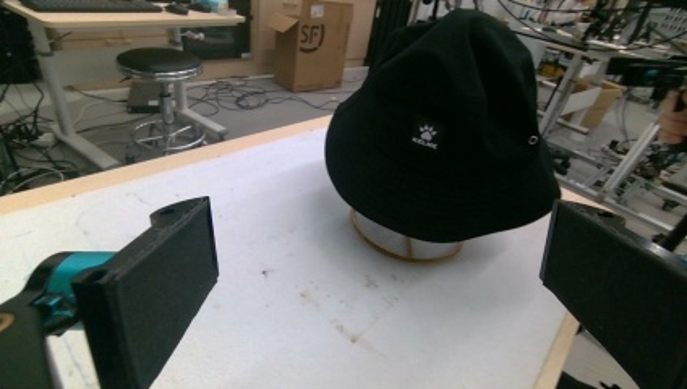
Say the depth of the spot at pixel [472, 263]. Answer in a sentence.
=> Along the camera's viewing axis, the spot at pixel [472, 263] is 44.4 cm out.
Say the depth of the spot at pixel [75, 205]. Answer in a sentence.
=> Along the camera's viewing axis, the spot at pixel [75, 205] is 41.7 cm out.
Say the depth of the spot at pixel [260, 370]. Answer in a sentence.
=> Along the camera's viewing axis, the spot at pixel [260, 370] is 28.9 cm out.
